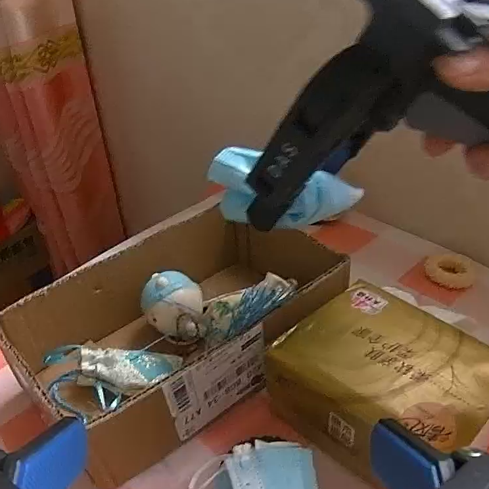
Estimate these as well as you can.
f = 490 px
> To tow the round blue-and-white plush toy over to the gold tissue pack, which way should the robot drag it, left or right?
Right
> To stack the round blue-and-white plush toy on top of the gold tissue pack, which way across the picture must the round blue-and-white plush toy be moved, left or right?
Right
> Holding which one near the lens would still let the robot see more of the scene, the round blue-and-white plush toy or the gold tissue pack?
The round blue-and-white plush toy
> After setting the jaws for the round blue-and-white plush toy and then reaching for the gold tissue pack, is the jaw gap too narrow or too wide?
Too narrow
